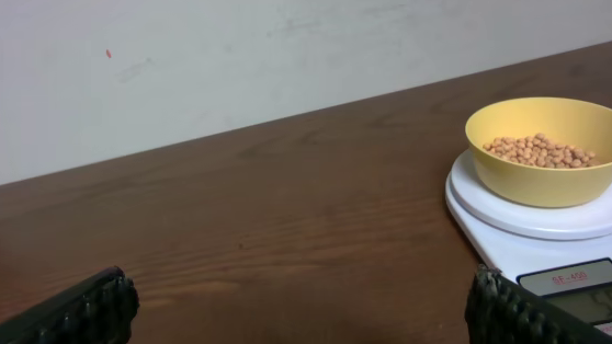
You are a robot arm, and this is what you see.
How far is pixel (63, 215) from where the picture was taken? 479 millimetres
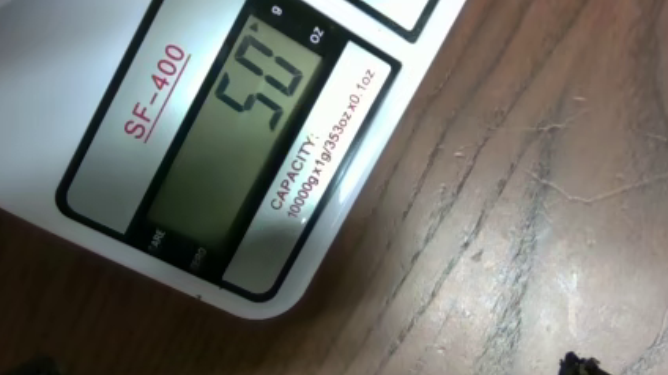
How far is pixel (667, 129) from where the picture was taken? 154 millimetres
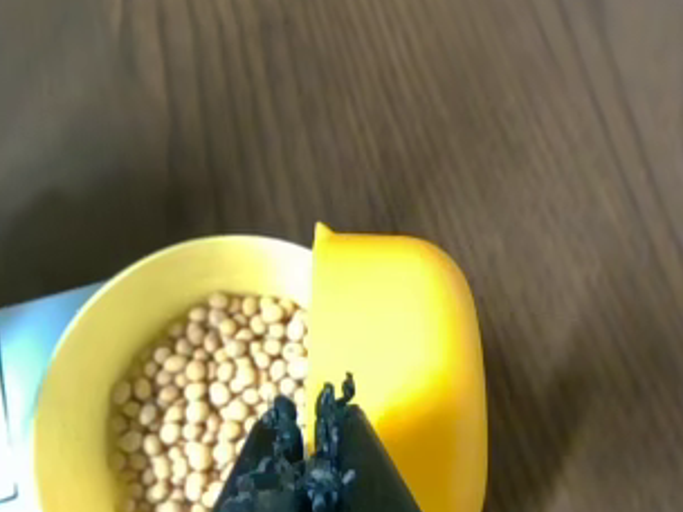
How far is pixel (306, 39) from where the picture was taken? 350 millimetres
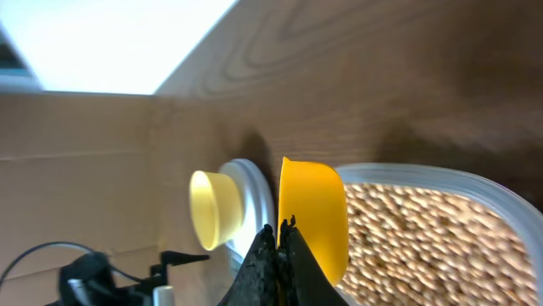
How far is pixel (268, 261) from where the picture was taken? 75 millimetres
